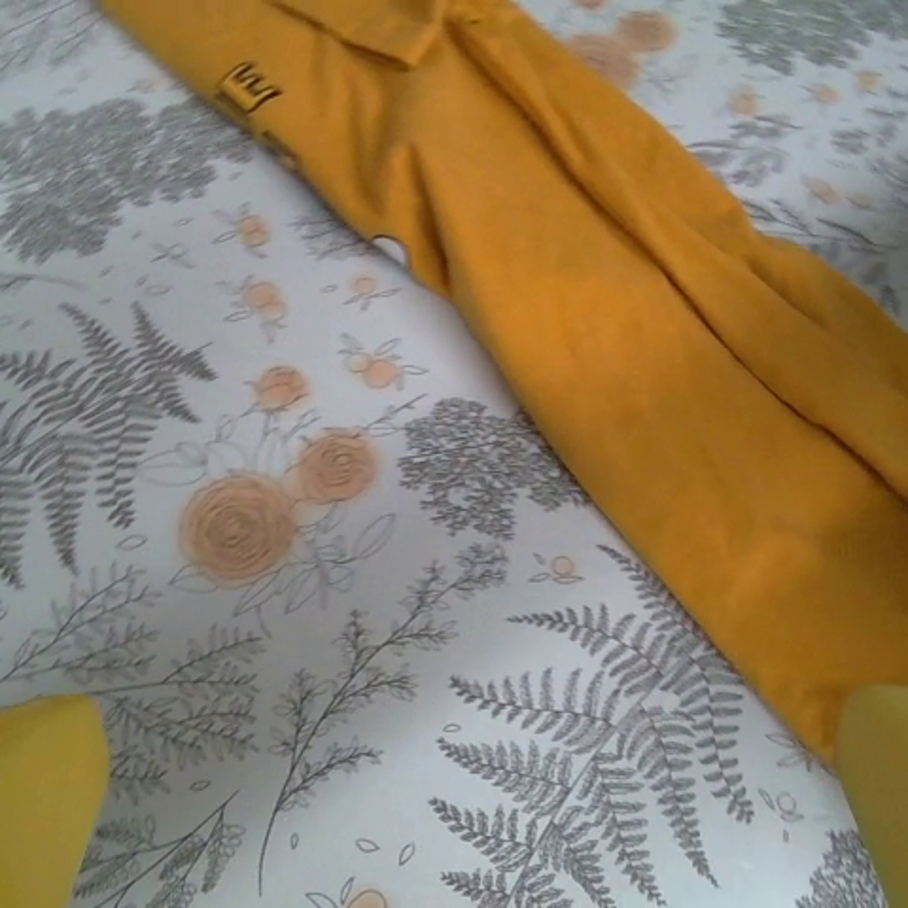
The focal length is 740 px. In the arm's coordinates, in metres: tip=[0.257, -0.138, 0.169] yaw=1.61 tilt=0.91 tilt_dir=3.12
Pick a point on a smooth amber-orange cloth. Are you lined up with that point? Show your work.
Smooth amber-orange cloth: pixel (848, 519)
Where the gripper would land if it went straight down: (430, 781)
Error right in the image ≈ 0.148 m
Error up in the image ≈ 0.084 m
Image right, in the arm's axes = (cos(yaw), sin(yaw)) = (cos(1.61), sin(1.61)) = (-0.039, 0.999)
Image up, in the arm's axes = (-sin(yaw), cos(yaw)) = (-0.999, -0.039)
Move = error right × image right + error up × image up = 0.148 × (-0.039, 0.999) + 0.084 × (-0.999, -0.039) = (-0.090, 0.145) m
New position = tip + move = (0.257, -0.138) + (-0.090, 0.145) = (0.167, 0.007) m
Distance to move = √((-0.090)² + 0.145²) = 0.171 m
Lined up (within 0.02 m)? 0.171 ≥ 0.02, so no
